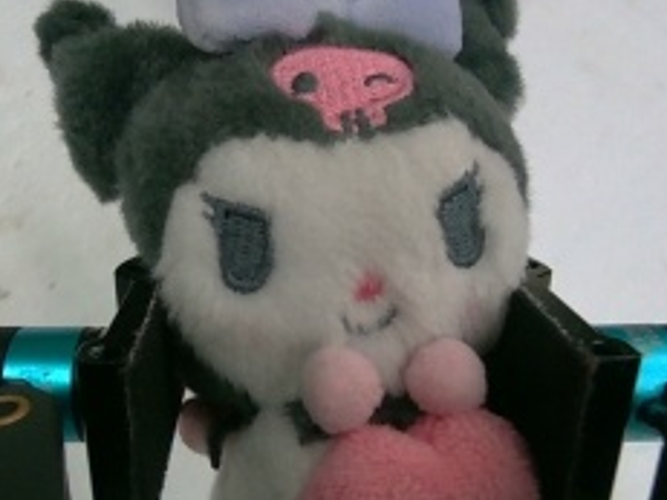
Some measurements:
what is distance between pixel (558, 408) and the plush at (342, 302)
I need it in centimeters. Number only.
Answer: 2.8
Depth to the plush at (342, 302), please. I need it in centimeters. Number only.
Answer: 7.8
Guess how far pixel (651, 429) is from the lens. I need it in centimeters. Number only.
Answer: 8.0
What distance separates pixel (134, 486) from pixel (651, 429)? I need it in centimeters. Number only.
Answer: 6.3
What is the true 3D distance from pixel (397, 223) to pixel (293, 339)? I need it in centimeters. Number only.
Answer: 1.9
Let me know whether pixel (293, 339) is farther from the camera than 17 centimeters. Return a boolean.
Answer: false
